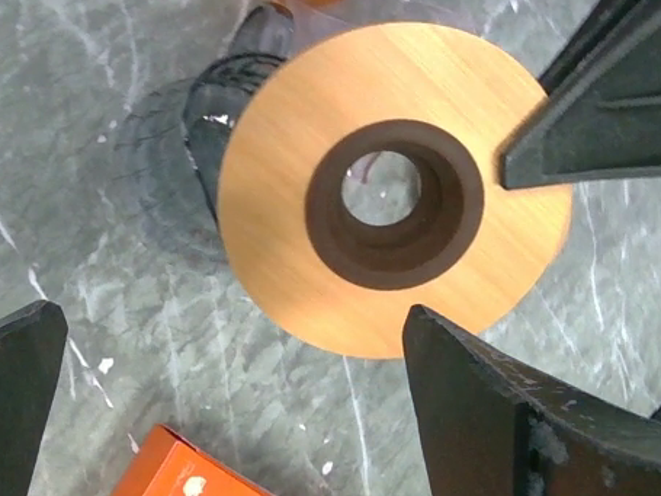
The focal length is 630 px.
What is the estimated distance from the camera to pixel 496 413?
0.096 meters

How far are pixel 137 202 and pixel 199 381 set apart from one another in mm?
104

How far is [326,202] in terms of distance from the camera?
0.216 m

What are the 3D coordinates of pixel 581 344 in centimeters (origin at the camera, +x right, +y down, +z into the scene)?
(18.0, 6.9, 47.8)

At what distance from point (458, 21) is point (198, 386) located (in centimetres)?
31.8

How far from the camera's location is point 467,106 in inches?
8.14

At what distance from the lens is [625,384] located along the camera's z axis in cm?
49.4

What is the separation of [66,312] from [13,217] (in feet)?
0.182

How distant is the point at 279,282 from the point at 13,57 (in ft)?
0.689

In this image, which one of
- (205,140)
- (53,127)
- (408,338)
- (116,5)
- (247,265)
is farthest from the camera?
(116,5)

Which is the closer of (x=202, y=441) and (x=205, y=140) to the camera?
(x=205, y=140)

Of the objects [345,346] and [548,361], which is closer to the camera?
[345,346]

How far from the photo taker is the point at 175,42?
36.0 cm

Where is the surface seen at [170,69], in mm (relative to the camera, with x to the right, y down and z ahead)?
(-94, -104, 357)

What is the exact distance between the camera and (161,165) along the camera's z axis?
0.346 m

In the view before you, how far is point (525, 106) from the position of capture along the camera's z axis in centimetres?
20.9

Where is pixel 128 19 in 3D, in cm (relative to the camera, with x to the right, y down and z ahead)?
(-11.7, -13.2, 34.8)

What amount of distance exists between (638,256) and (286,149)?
40.6 centimetres

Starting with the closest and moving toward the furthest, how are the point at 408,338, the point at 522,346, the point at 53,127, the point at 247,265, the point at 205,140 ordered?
1. the point at 408,338
2. the point at 247,265
3. the point at 205,140
4. the point at 53,127
5. the point at 522,346

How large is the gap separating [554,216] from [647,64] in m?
0.054

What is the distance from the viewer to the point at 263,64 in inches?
11.00

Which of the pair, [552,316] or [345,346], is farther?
[552,316]

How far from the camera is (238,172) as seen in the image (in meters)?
0.208
